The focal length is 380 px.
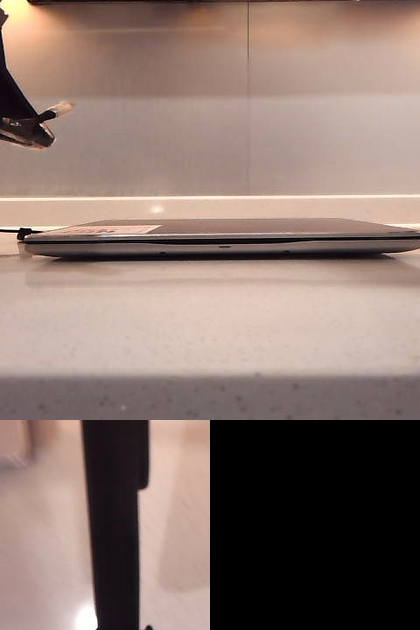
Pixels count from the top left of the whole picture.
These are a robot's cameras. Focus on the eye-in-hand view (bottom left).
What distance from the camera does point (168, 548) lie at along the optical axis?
0.213m

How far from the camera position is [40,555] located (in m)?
0.241

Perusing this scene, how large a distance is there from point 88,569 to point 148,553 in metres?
0.038

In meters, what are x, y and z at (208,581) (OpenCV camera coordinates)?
(0.058, 0.032, 0.208)

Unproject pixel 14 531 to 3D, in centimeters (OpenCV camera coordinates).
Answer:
(-5.5, 0.4, 24.5)

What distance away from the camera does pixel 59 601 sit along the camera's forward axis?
241mm

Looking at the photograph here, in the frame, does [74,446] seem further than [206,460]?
Yes

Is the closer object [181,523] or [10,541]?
[181,523]

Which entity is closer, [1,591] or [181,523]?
[181,523]

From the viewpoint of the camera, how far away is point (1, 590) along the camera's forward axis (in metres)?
0.253

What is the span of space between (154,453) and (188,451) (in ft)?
0.062

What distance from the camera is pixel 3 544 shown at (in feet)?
0.815

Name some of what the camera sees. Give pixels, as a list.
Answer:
- phone (110,464)

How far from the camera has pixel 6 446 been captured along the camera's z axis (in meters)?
0.219

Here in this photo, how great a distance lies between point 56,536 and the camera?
9.27 inches

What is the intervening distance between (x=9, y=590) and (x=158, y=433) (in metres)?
0.134

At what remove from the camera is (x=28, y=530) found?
0.793ft

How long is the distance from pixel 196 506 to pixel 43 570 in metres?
0.101
